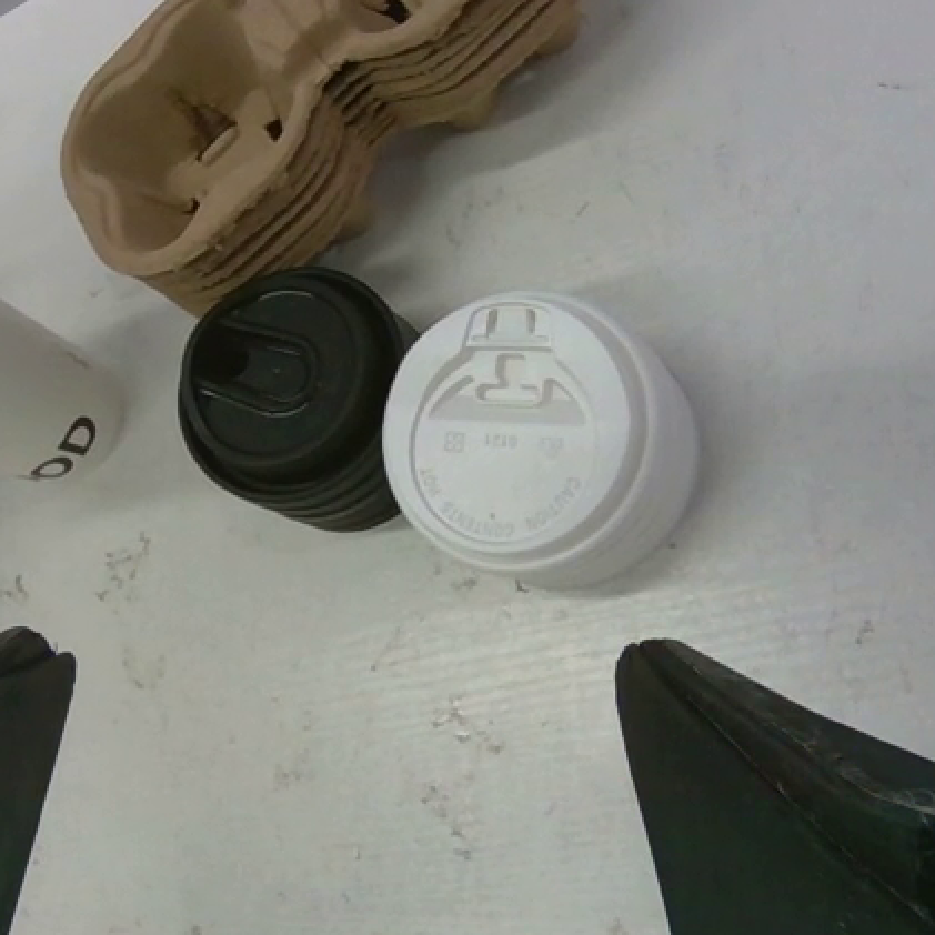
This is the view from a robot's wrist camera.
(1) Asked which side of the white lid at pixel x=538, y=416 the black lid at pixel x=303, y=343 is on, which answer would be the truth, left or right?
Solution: Left.
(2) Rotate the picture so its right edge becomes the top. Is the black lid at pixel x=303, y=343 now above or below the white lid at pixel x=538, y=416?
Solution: Below.
